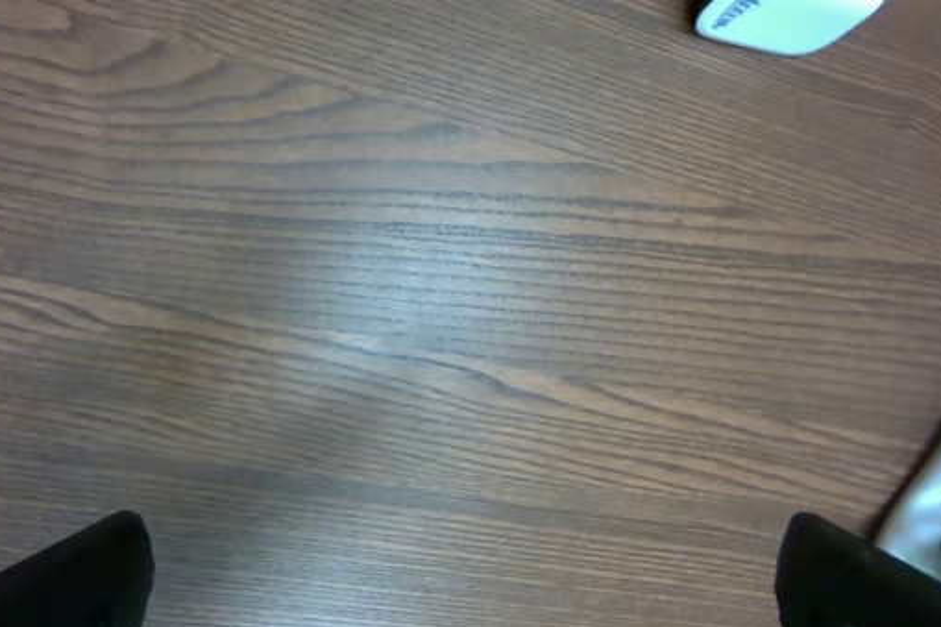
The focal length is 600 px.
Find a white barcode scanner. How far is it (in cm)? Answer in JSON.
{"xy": [777, 26], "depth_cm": 33.1}
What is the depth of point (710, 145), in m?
0.35
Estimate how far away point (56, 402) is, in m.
0.27
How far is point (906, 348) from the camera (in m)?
0.39
